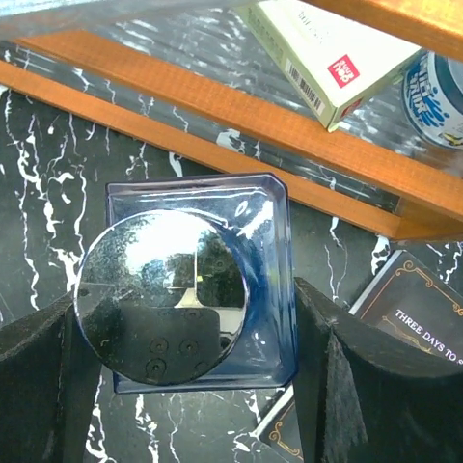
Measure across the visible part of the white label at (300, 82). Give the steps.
True size ~ 3.2 cm
Opposite edges: (286, 63), (322, 112)
Size in the image = sqrt((322 - 286)**2 + (112 - 63)**2) = 61 px
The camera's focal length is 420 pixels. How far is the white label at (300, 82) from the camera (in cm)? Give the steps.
Distance from the camera = focal length * true size / size in the image = 420 * 3.2 / 61 = 22.0 cm
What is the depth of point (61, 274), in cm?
39.1
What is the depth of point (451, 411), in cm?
5.0
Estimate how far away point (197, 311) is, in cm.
9.8
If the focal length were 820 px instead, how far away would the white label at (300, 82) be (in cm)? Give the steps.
Distance from the camera = focal length * true size / size in the image = 820 * 3.2 / 61 = 43.0 cm
